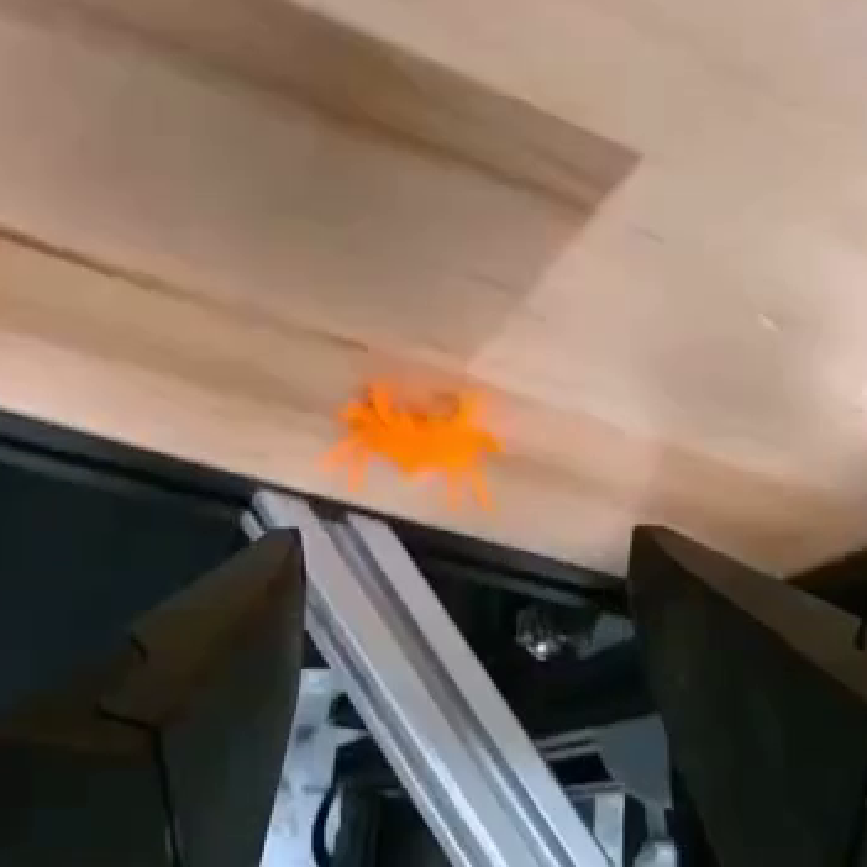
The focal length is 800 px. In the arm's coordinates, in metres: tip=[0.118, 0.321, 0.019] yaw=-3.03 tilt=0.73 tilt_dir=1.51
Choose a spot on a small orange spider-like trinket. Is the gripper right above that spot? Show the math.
Small orange spider-like trinket: pixel (428, 435)
Going straight down, the gripper lands at: (497, 413)
Gap right in the image: about -0.010 m
Gap up in the image: about -0.009 m
Image right, in the arm's axes = (cos(yaw), sin(yaw)) = (cos(-3.03), sin(-3.03)) = (-0.994, -0.111)
Image up, in the arm's axes = (-sin(yaw), cos(yaw)) = (0.111, -0.994)
Move = gap right * image right + gap up * image up = -0.010 * (-0.994, -0.111) + (-0.009) * (0.111, -0.994) = (0.009, 0.010) m
Goal = tip + move = (0.118, 0.321) + (0.009, 0.010) = (0.127, 0.331) m
Distance to move = sqrt(0.009^2 + 0.010^2) = 0.013 m
Lined up (within 0.02 m)? 0.013 < 0.02, so yes
